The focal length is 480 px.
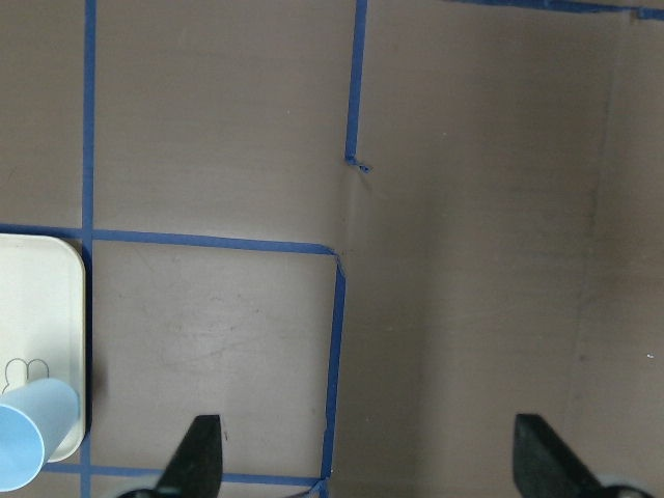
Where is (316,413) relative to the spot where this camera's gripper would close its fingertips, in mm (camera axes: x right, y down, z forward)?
(-30, 104, 318)

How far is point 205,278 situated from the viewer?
0.458m

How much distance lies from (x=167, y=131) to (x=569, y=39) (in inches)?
14.81

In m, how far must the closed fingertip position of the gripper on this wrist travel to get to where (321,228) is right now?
0.306

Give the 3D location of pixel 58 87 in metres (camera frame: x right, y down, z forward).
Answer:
(-0.248, -0.147, 0.432)

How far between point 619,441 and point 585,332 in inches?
4.88

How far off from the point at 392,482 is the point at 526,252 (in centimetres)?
26.7

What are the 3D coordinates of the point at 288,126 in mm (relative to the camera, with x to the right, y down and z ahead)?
(-42, -115, 441)

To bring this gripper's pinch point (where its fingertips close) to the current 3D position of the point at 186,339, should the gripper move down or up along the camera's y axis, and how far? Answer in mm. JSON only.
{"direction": "down", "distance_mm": 28}

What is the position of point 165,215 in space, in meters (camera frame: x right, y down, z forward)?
(-0.158, -0.033, 0.449)

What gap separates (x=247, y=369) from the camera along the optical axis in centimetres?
47.0

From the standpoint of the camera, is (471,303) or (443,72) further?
(471,303)

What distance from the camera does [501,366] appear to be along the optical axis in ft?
1.565

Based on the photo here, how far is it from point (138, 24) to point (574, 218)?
1.440ft

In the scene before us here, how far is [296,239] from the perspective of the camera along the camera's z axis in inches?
17.93

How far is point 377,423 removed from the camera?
1.578ft

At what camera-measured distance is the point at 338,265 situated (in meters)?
0.459

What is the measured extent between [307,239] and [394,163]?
0.354ft

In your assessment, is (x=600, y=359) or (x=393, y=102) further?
(x=600, y=359)

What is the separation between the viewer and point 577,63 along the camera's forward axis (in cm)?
44.2

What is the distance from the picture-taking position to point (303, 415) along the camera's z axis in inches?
18.81

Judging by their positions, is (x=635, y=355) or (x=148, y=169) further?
(x=635, y=355)

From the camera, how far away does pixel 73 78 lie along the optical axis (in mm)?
431

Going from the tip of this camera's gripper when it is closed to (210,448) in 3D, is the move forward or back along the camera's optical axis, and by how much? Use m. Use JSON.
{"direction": "back", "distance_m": 0.028}

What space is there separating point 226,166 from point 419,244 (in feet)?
0.640
